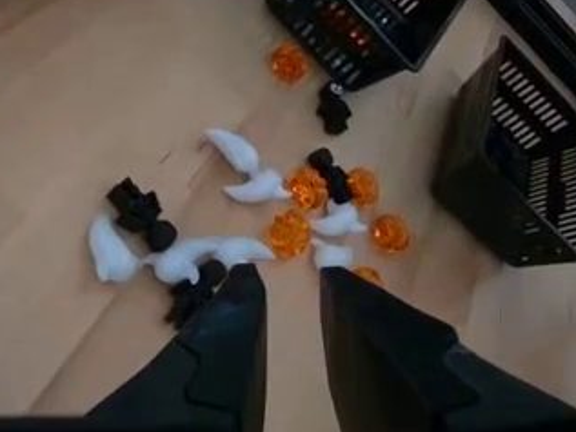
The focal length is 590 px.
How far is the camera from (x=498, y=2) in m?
0.606

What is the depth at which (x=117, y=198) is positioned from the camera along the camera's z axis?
252 mm

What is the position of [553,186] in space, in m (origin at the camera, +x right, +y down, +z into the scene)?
(0.201, -0.023, 0.462)

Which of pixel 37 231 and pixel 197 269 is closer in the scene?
pixel 37 231

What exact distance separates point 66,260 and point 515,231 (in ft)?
0.928

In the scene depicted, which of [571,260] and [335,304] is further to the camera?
[571,260]

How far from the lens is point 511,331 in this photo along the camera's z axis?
398 millimetres

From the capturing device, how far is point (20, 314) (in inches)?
8.40

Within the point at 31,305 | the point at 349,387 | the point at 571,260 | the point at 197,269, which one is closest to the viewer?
the point at 349,387

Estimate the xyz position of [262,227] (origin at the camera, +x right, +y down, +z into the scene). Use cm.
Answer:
(-1.4, 0.6, 30.2)

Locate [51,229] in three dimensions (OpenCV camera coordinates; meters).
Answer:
(-0.096, 0.006, 0.233)

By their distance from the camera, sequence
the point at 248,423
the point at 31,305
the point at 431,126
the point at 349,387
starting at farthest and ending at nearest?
the point at 431,126
the point at 31,305
the point at 349,387
the point at 248,423

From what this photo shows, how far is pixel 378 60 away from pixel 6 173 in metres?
0.226

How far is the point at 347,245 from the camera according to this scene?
329 millimetres

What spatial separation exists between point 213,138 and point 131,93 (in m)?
0.046

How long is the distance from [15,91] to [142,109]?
6.1 cm

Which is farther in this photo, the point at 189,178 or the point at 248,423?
the point at 189,178

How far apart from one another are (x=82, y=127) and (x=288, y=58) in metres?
0.151

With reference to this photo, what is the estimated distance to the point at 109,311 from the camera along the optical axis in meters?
0.235

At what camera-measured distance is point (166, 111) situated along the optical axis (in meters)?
0.293

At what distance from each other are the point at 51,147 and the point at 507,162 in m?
0.362

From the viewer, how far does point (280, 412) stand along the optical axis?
0.266 m

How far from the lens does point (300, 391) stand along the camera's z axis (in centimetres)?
27.8
